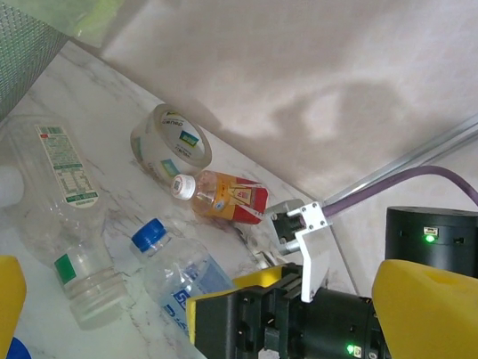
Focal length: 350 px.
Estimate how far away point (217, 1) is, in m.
0.467
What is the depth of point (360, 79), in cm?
59.0
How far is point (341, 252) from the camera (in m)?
0.798
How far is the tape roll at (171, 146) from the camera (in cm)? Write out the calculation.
True size ~ 9.5 cm
Edge pixels: (143, 119), (197, 173)
Apparent size = sqrt((197 - 143)**2 + (173 - 119)**2) = 76 px
Distance from the camera = focal length * true size / apparent size = 350 * 9.5 / 76 = 43.8 cm
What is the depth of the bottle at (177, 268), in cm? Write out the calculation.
True size ~ 7.0 cm
Edge pixels: (149, 295), (202, 245)
Apparent size = sqrt((202 - 149)**2 + (295 - 245)**2) = 73 px
Distance from the camera = focal length * true size / apparent size = 350 * 7.0 / 73 = 33.6 cm
